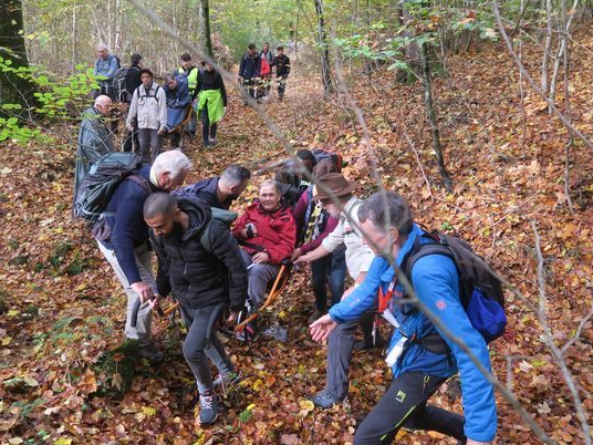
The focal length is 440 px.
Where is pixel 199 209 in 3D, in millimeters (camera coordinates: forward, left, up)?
(3459, 765, 101)

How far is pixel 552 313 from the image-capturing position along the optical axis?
4.77m

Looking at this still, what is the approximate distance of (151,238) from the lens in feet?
11.9

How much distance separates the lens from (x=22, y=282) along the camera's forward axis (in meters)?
6.23

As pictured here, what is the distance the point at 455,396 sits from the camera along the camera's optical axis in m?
4.00

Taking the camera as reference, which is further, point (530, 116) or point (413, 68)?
point (413, 68)

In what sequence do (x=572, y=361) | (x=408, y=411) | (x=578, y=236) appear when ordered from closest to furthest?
(x=408, y=411) < (x=572, y=361) < (x=578, y=236)

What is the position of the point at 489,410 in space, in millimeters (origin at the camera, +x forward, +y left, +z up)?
(2211, -974, -946)

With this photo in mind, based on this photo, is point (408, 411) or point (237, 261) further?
point (237, 261)

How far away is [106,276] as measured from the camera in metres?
6.49

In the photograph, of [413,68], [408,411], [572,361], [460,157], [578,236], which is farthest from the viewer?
[413,68]

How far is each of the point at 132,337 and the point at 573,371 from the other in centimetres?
420

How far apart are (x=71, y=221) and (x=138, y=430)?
4973 mm

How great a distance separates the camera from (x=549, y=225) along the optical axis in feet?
18.3

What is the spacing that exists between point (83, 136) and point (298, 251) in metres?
3.20

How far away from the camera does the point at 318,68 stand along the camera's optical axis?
12.9 m

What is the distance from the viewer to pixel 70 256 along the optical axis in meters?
6.78

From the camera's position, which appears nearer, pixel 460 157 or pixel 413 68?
pixel 460 157

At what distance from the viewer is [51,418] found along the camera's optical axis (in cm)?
337

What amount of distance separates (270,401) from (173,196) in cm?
208

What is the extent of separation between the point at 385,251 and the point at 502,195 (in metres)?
5.87

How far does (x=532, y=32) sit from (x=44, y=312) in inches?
458

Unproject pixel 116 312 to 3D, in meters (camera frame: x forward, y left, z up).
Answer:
(5.08, 2.09, -1.05)
